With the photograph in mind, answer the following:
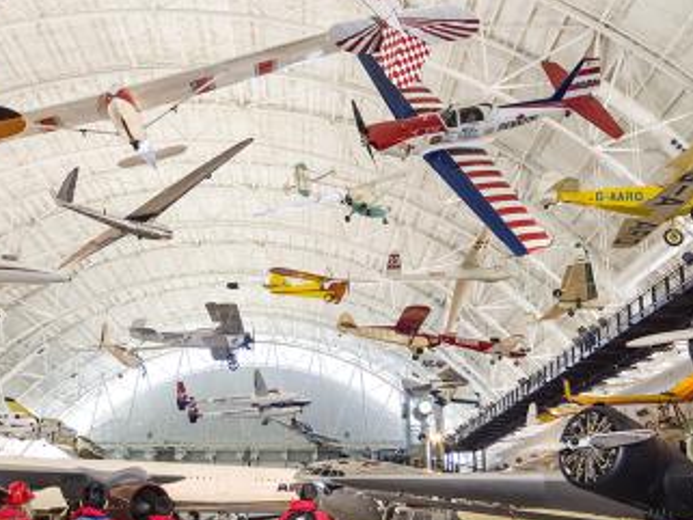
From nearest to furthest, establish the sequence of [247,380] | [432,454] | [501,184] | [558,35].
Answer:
[501,184] < [558,35] < [432,454] < [247,380]

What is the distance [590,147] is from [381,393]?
52377 millimetres

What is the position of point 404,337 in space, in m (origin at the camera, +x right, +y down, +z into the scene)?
(2.28, 3.14, 35.51)

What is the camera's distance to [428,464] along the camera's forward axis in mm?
40747

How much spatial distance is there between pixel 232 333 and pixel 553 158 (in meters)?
14.9

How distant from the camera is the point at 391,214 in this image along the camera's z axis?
44.9 meters

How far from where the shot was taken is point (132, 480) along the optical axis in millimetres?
19108

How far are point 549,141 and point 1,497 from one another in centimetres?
2411

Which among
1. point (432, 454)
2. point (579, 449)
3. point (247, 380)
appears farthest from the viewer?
point (247, 380)

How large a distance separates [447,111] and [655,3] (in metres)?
8.83

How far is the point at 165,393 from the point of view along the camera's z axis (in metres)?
75.0

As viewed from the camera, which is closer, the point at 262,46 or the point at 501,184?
the point at 501,184

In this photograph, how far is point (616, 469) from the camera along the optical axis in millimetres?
14269

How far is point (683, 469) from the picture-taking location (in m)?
14.4

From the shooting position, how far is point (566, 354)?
34.3 meters

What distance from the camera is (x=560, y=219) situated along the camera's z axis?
3610 centimetres

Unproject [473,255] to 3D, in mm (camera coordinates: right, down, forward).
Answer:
(4394, -128, 31106)

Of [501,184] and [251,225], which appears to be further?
[251,225]

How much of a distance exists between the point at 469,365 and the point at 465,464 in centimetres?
656

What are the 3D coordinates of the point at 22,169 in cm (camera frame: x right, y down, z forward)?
(-1424, -395, 3811)

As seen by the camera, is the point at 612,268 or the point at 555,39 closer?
the point at 555,39

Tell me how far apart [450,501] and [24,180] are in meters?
28.1

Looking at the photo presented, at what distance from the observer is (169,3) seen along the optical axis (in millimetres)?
28553
